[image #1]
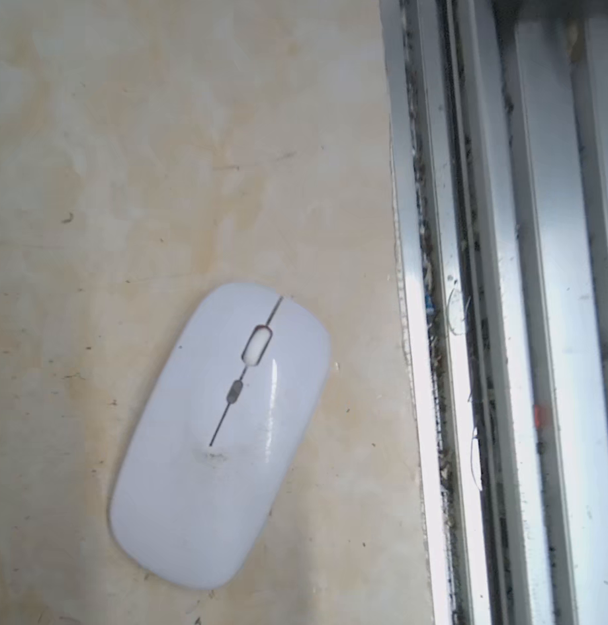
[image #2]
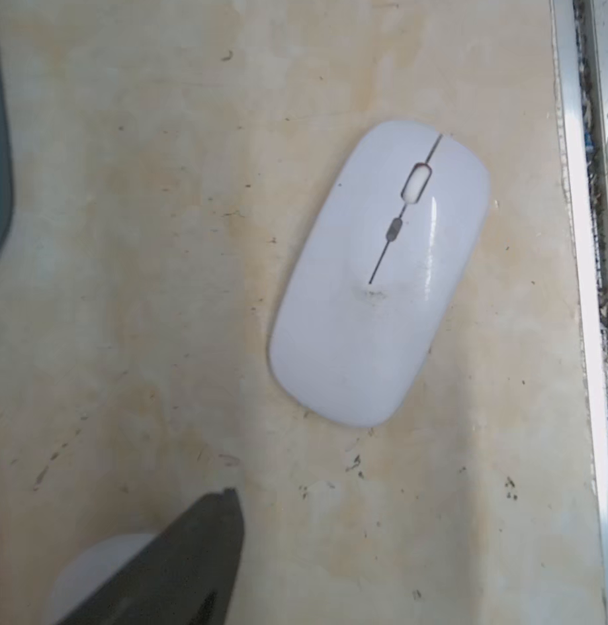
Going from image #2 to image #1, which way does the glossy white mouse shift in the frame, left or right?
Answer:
left
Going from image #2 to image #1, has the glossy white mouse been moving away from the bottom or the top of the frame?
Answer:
the top
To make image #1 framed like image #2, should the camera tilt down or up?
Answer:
down
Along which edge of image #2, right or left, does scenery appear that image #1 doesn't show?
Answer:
left
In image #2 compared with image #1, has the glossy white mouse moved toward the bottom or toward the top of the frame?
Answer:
toward the top
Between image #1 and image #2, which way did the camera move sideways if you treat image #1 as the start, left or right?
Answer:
left
